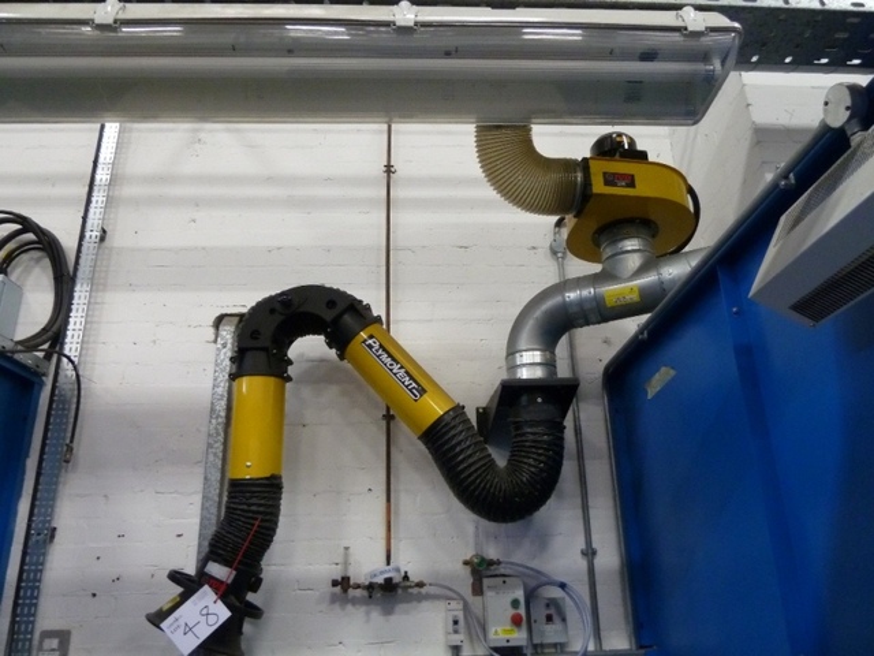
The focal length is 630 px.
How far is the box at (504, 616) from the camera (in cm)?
199.5
